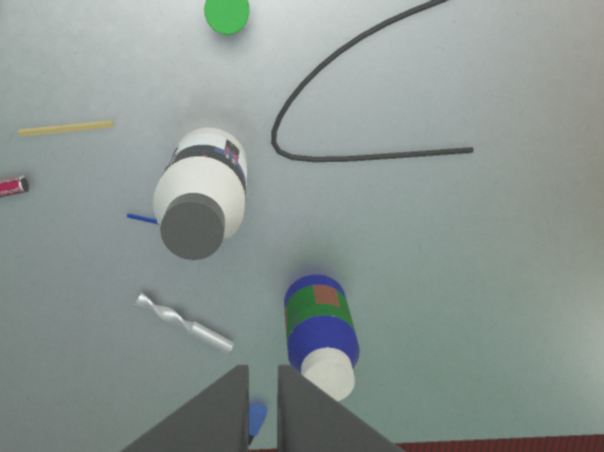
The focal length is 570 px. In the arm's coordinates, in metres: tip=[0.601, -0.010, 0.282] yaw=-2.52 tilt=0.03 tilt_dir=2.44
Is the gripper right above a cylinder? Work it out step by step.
Cylinder: pixel (227, 15)
Where the gripper would land: (260, 113)
Offset right in the picture ≈ -0.018 m
Offset up in the picture ≈ 0.057 m
Picture right, in the arm's axes = (cos(yaw), sin(yaw)) = (cos(-2.52), sin(-2.52)) = (-0.813, -0.582)
Picture up, in the arm's axes = (-sin(yaw), cos(yaw)) = (0.582, -0.813)
Move = offset right · picture right + offset up · picture up = -0.018 · (-0.813, -0.582) + 0.057 · (0.582, -0.813) = (0.048, -0.036) m
Goal = tip + move = (0.601, -0.010) + (0.048, -0.036) = (0.649, -0.046) m
Length of the move = √(0.048² + (-0.036)²) = 0.060 m
Lined up (within 0.02 m)? 0.060 ≥ 0.02, so no
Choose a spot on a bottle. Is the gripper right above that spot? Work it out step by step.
Bottle: pixel (201, 194)
Where the gripper would land: (260, 113)
Offset right in the picture ≈ -0.029 m
Offset up in the picture ≈ -0.018 m
Picture right, in the arm's axes = (cos(yaw), sin(yaw)) = (cos(-2.52), sin(-2.52)) = (-0.813, -0.582)
Picture up, in the arm's axes = (-sin(yaw), cos(yaw)) = (0.582, -0.813)
Move = offset right · picture right + offset up · picture up = -0.029 · (-0.813, -0.582) + (-0.018) · (0.582, -0.813) = (0.013, 0.032) m
Goal = tip + move = (0.601, -0.010) + (0.013, 0.032) = (0.614, 0.022) m
Length of the move = √(0.013² + 0.032²) = 0.035 m
Lined up (within 0.02 m)? 0.035 ≥ 0.02, so no
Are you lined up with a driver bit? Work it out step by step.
Driver bit: pixel (66, 128)
Where the gripper would land: (260, 113)
Offset right in the picture ≈ -0.120 m
Offset up in the picture ≈ -0.009 m
Picture right, in the arm's axes = (cos(yaw), sin(yaw)) = (cos(-2.52), sin(-2.52)) = (-0.813, -0.582)
Picture up, in the arm's axes = (-sin(yaw), cos(yaw)) = (0.582, -0.813)
Move = offset right · picture right + offset up · picture up = -0.120 · (-0.813, -0.582) + (-0.009) · (0.582, -0.813) = (0.092, 0.077) m
Goal = tip + move = (0.601, -0.010) + (0.092, 0.077) = (0.693, 0.067) m
Length of the move = √(0.092² + 0.077²) = 0.120 m
Lined up (within 0.02 m)? 0.120 ≥ 0.02, so no
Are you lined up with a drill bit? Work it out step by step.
Drill bit: pixel (190, 326)
Where the gripper would land: (260, 113)
Offset right in the picture ≈ -0.050 m
Offset up in the picture ≈ -0.151 m
Picture right, in the arm's axes = (cos(yaw), sin(yaw)) = (cos(-2.52), sin(-2.52)) = (-0.813, -0.582)
Picture up, in the arm's axes = (-sin(yaw), cos(yaw)) = (0.582, -0.813)
Move = offset right · picture right + offset up · picture up = -0.050 · (-0.813, -0.582) + (-0.151) · (0.582, -0.813) = (-0.047, 0.152) m
Goal = tip + move = (0.601, -0.010) + (-0.047, 0.152) = (0.554, 0.142) m
Length of the move = √((-0.047)² + 0.152²) = 0.159 m
Lined up (within 0.02 m)? 0.159 ≥ 0.02, so no
